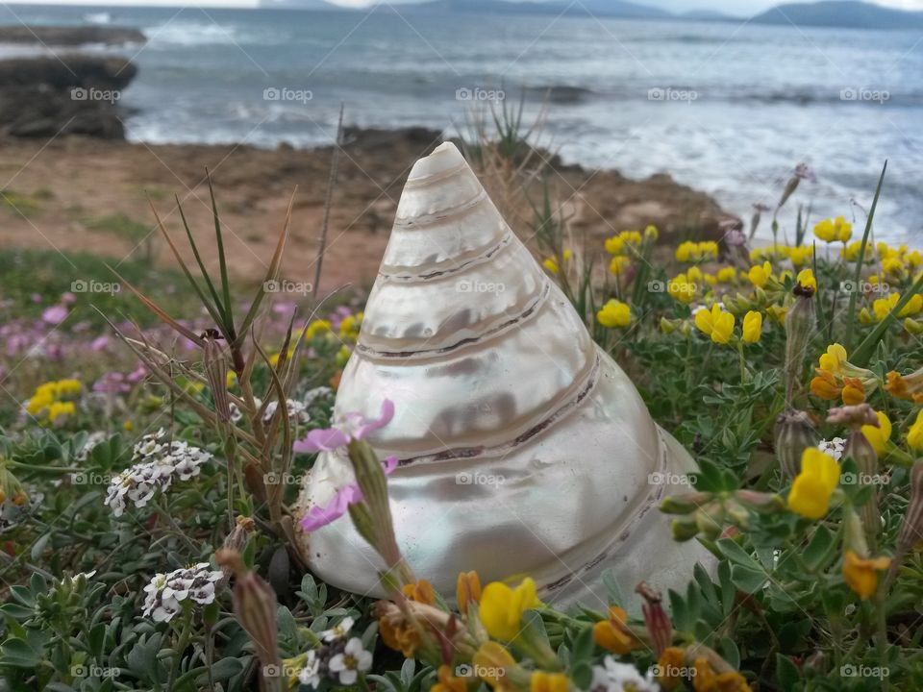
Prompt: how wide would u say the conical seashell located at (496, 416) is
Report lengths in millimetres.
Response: 87 mm

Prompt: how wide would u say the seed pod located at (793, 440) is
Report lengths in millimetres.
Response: 7 mm

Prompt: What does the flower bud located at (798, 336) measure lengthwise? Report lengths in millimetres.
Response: 23 mm

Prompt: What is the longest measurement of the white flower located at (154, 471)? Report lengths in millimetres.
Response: 22 mm

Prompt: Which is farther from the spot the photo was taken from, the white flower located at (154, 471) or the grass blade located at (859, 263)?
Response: The grass blade

